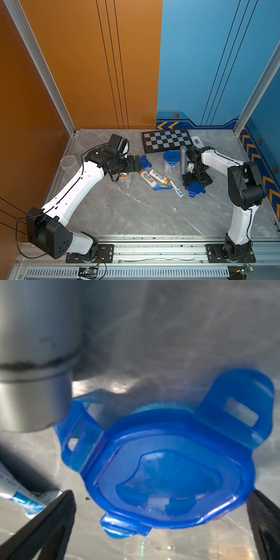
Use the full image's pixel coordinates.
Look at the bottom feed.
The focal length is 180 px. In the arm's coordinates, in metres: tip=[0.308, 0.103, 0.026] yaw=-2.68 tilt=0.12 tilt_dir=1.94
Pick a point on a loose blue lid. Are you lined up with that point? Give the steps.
Loose blue lid: at (168, 477)
Spot straight below the gripper: (161, 492)
Gap right in the image: about 0.004 m
Gap up in the image: about 0.012 m
Image right, in the arm's axes = (cos(yaw), sin(yaw)) = (cos(-2.68), sin(-2.68)) = (-0.895, -0.445)
Image up, in the arm's axes = (-sin(yaw), cos(yaw)) = (0.445, -0.895)
Move = gap right * image right + gap up * image up = 0.004 * (-0.895, -0.445) + 0.012 * (0.445, -0.895) = (0.002, -0.013) m
Goal = tip + move = (0.308, 0.103) + (0.002, -0.013) = (0.310, 0.090) m
Distance to move = sqrt(0.002^2 + (-0.013)^2) = 0.013 m
Lined up (within 0.02 m)? 0.013 < 0.02, so yes
